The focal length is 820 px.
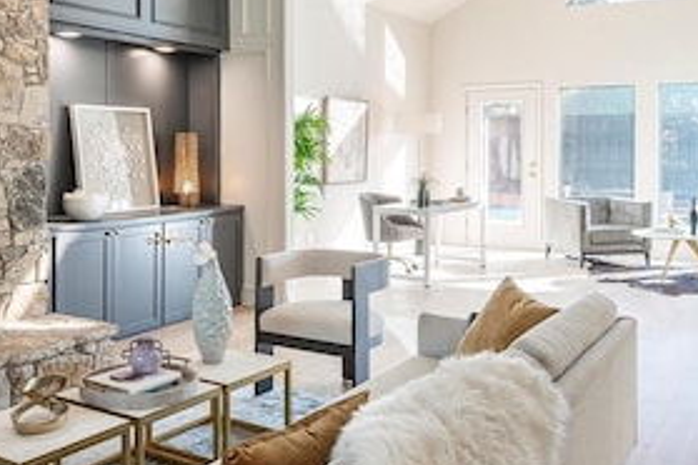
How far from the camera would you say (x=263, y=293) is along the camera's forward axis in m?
4.15

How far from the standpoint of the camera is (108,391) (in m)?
2.73

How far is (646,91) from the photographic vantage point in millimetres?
10322

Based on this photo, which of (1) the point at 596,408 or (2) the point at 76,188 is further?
(2) the point at 76,188

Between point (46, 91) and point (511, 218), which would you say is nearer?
point (46, 91)

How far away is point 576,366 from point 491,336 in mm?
485

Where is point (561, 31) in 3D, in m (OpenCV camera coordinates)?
(2.70, -2.61, 10.72)

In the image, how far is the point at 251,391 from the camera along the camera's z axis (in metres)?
4.32

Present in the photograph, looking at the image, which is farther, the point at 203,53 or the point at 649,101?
the point at 649,101

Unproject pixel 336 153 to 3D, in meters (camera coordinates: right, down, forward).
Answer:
(-0.16, -0.86, 8.80)

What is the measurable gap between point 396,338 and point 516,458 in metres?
3.86

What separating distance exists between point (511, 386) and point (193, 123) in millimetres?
5109

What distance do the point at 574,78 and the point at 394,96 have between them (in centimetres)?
233

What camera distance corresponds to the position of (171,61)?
252 inches

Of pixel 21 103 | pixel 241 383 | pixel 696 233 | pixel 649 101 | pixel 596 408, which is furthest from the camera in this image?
pixel 649 101

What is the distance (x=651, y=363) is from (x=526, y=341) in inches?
126

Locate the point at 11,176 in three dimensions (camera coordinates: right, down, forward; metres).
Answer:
(-1.94, -0.32, 4.49)

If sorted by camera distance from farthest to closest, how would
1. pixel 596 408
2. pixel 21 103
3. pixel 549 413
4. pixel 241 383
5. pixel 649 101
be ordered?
pixel 649 101, pixel 21 103, pixel 241 383, pixel 596 408, pixel 549 413

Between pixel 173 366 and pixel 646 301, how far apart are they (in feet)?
17.7

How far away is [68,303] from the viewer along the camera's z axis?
4.94 m

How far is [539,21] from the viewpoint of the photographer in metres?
10.8

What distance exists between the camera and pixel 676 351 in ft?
18.1

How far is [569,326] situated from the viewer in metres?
2.56
